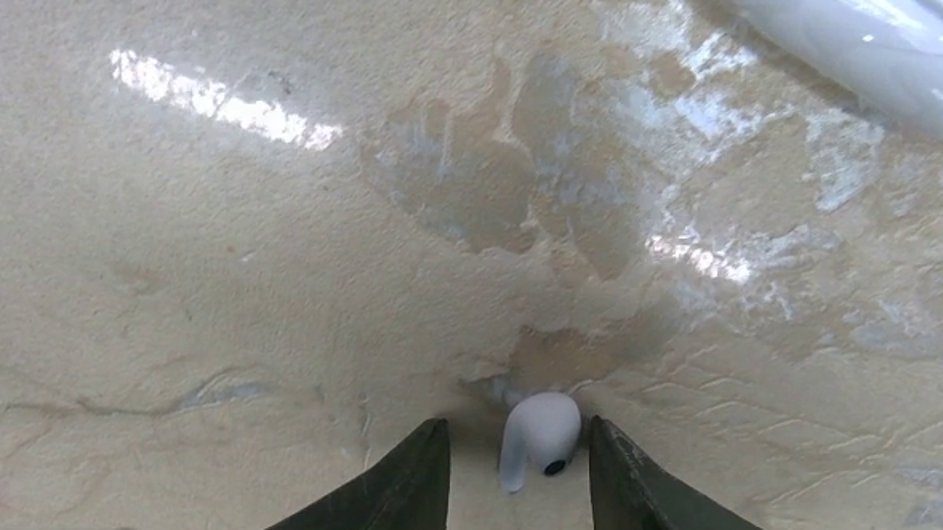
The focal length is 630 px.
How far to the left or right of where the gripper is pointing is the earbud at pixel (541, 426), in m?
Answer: 0.005 meters right
